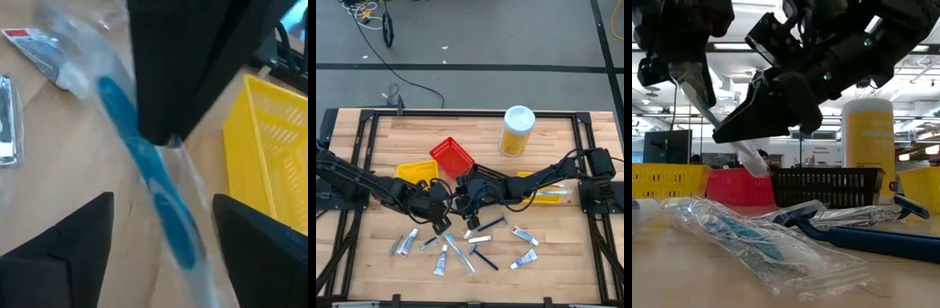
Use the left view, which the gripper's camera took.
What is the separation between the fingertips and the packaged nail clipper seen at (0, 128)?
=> approximately 14.3 cm
